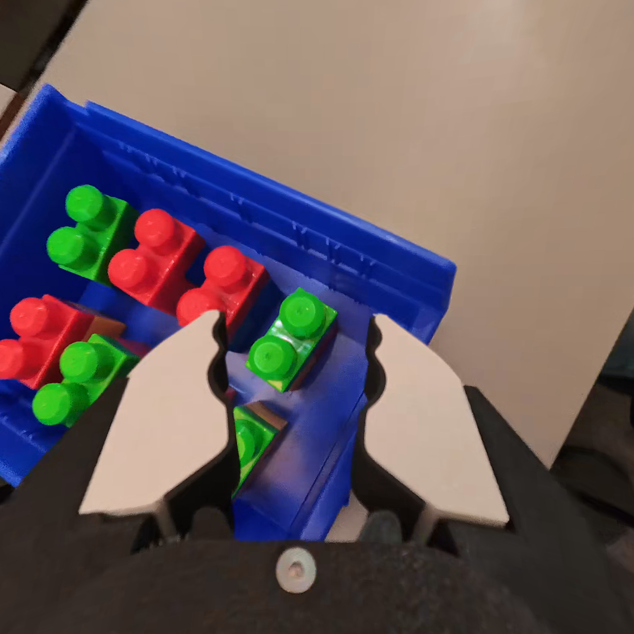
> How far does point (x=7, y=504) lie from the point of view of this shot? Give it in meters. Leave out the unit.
0.055
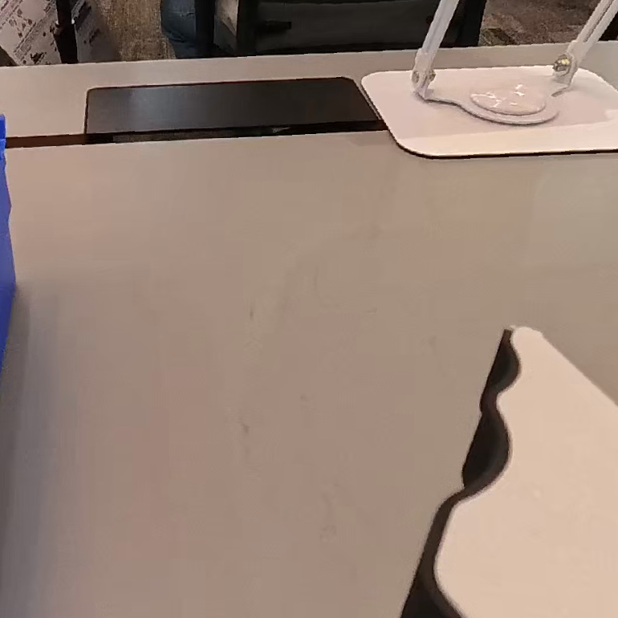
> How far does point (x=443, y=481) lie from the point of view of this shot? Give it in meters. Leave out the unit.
0.310
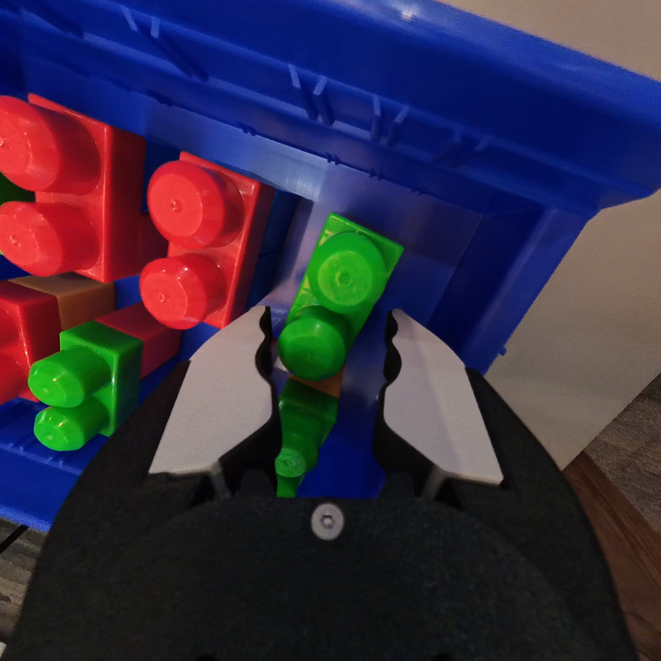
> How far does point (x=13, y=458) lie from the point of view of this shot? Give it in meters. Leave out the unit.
0.152
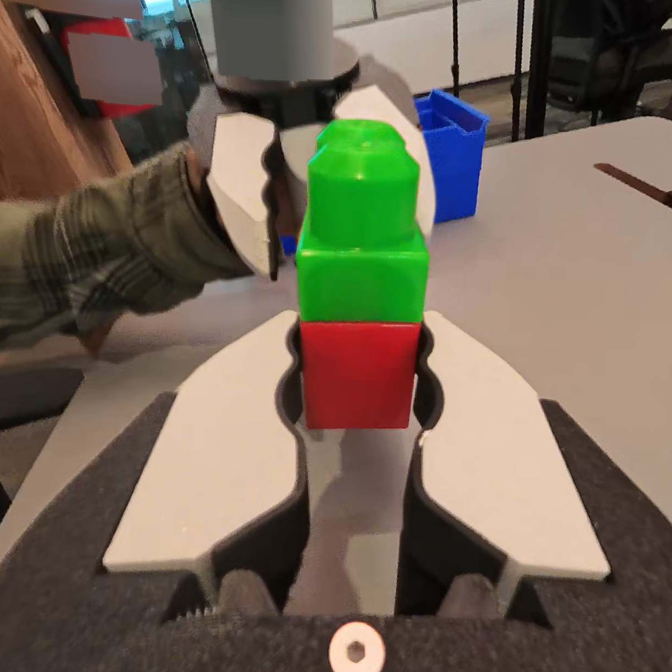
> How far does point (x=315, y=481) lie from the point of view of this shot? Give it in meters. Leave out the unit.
0.260
